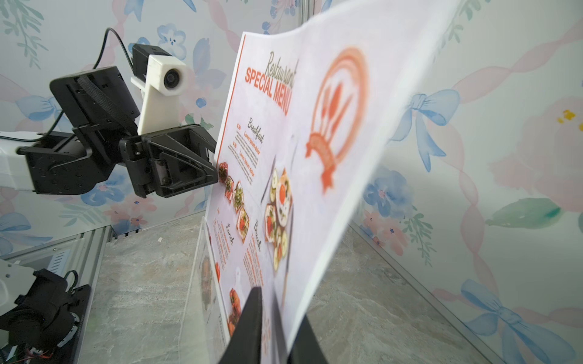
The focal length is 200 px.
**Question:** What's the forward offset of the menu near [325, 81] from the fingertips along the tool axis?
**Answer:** 1.4 cm

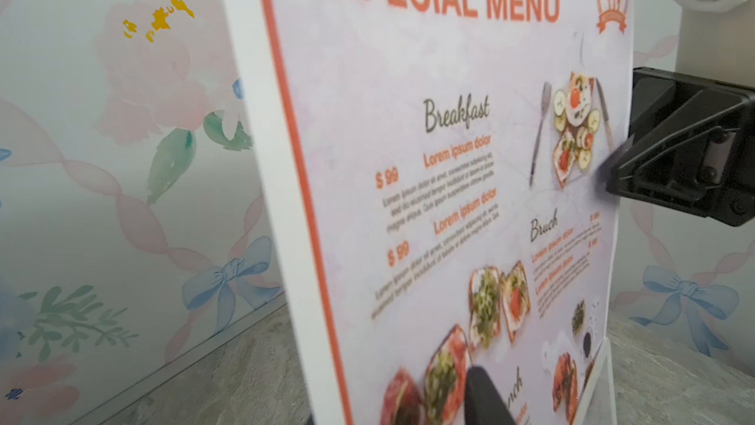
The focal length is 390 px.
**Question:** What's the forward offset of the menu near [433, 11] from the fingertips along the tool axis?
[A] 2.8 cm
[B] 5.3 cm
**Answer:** [A] 2.8 cm

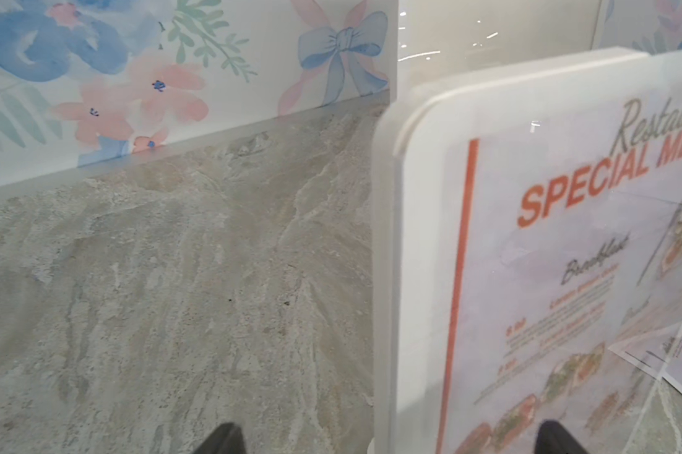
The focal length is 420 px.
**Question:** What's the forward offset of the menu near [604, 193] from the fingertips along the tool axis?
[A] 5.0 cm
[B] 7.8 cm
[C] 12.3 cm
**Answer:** [A] 5.0 cm

